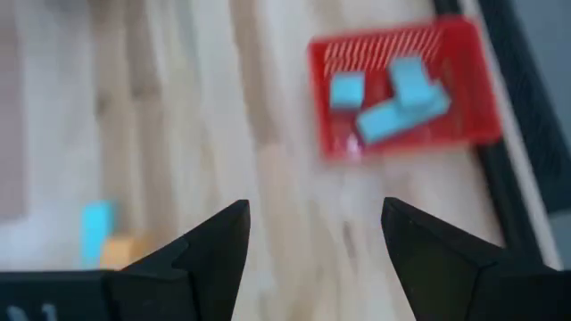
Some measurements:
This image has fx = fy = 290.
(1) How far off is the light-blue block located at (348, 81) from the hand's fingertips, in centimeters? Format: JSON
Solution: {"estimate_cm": 19.4}
